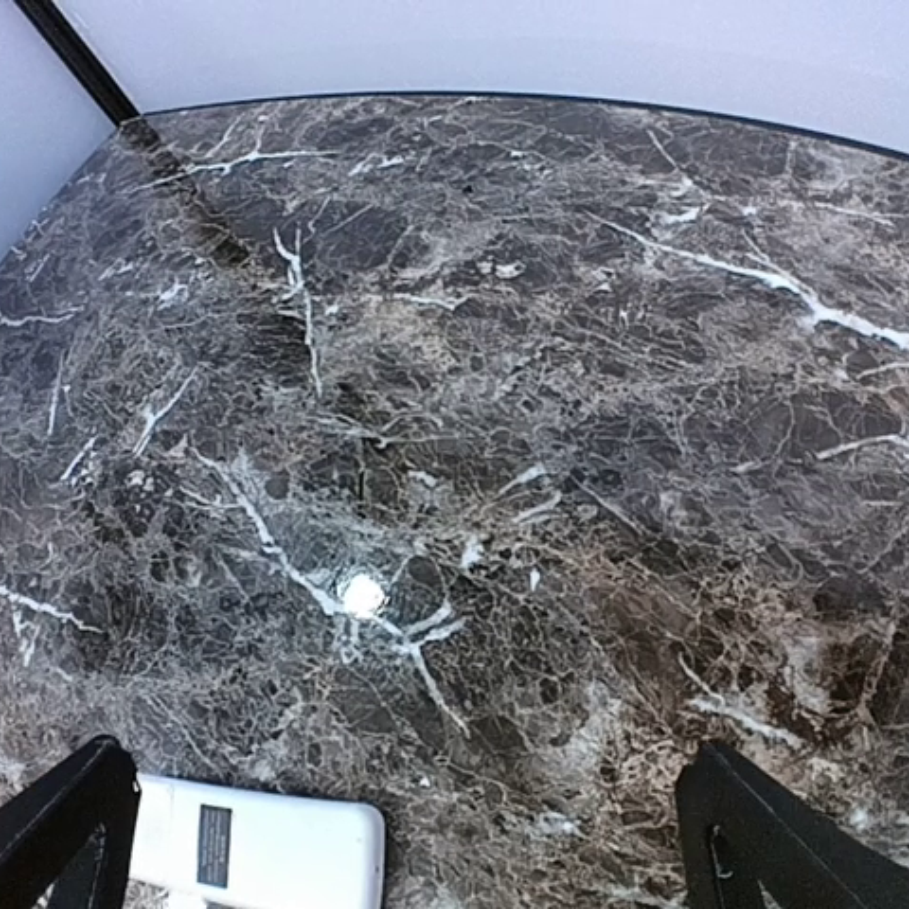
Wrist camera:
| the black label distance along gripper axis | 3.5 inches. |
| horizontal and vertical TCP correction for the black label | 3.4 inches to the left and 6.3 inches down. |
